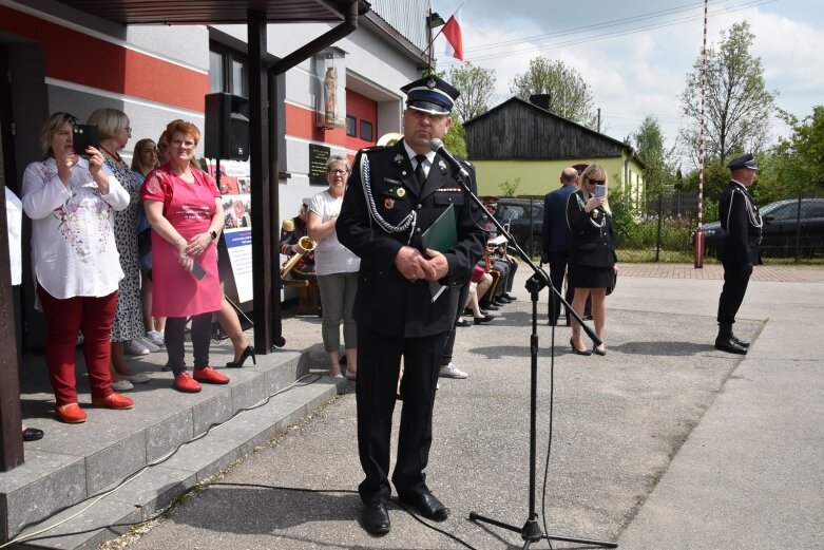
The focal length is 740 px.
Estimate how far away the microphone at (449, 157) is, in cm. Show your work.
Edge pixels: (430, 139), (468, 178)
Actual size across the view ~ 24.0 cm
Size in the image = sqrt((468 - 430)**2 + (178 - 139)**2) = 54 px
Depth = focal length * actual size / size in the image = 740 * 24.0 / 54 = 328.9 cm
